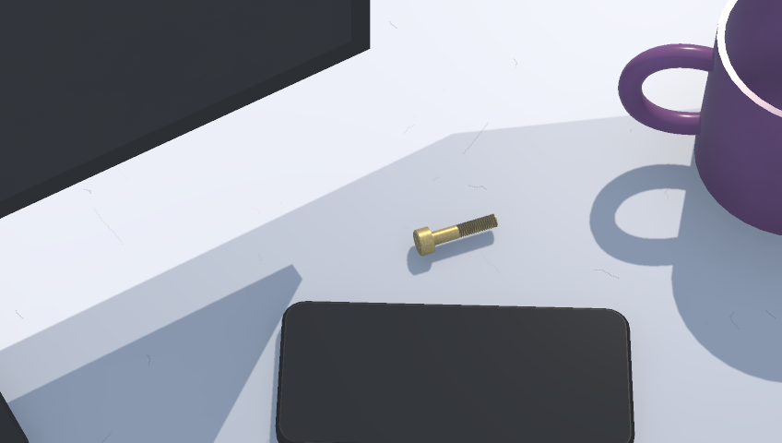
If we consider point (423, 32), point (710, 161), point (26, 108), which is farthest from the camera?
point (423, 32)

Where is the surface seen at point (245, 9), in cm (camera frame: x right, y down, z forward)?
(-5.4, -7.9, 82.7)

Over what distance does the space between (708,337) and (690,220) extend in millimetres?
58

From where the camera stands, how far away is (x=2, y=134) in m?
0.804

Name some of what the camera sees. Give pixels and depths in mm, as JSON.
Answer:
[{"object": "phone", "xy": [453, 374], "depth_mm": 879}]

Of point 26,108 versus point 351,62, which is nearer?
point 26,108

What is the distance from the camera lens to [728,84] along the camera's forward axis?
884 millimetres

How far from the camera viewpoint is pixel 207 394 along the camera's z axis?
2.893ft

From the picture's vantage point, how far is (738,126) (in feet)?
2.928

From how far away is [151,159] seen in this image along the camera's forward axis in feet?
3.111

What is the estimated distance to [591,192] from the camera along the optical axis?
941 millimetres

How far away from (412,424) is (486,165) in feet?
0.447

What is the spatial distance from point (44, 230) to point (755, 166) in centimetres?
29.7

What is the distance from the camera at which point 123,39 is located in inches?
31.54

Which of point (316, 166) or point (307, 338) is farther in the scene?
point (316, 166)

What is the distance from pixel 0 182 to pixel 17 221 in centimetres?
10.7

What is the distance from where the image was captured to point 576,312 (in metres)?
0.896

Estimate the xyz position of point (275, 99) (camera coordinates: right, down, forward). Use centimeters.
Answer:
(-5.1, -5.4, 96.8)
